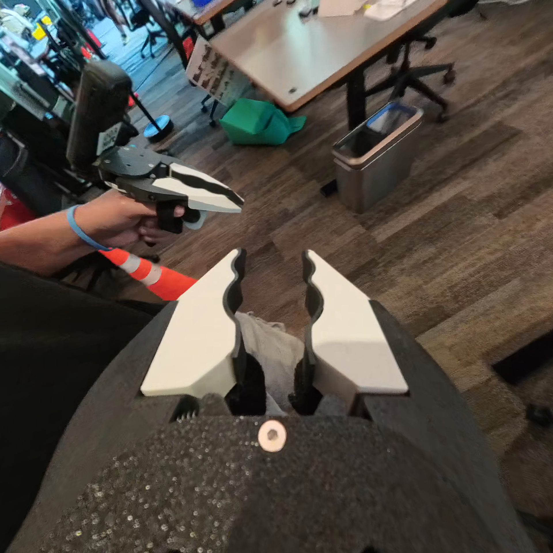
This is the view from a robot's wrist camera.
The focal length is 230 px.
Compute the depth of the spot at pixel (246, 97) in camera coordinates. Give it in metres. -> approximately 2.439 m
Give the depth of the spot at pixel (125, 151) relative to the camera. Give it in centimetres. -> approximately 27.8 cm
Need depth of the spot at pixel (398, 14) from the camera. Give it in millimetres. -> approximately 965 mm
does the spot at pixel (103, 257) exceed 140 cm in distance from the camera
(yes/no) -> yes
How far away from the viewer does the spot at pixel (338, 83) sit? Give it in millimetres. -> approximately 1033 mm
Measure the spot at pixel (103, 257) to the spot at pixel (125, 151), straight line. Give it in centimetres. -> approximately 188.5 cm
